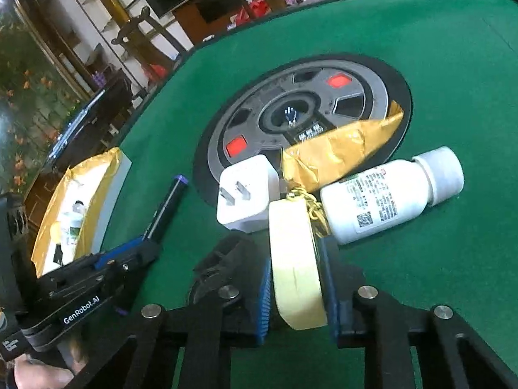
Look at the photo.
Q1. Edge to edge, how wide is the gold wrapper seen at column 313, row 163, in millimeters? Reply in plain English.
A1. The breadth of the gold wrapper seen at column 313, row 163 is about 28 millimeters.

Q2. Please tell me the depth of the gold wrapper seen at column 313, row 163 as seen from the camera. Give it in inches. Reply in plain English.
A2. Relative to the camera, the gold wrapper seen at column 313, row 163 sits at a depth of 6.2 inches.

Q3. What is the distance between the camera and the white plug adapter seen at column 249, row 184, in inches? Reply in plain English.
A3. The estimated depth of the white plug adapter seen at column 249, row 184 from the camera is 6.6 inches.

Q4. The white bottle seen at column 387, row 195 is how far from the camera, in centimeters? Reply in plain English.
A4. Measured from the camera, the white bottle seen at column 387, row 195 is 12.0 centimeters away.

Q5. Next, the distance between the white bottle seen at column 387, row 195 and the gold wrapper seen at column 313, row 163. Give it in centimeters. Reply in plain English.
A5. In the real scene, the white bottle seen at column 387, row 195 and the gold wrapper seen at column 313, row 163 are separated by 5.3 centimeters, point to point.

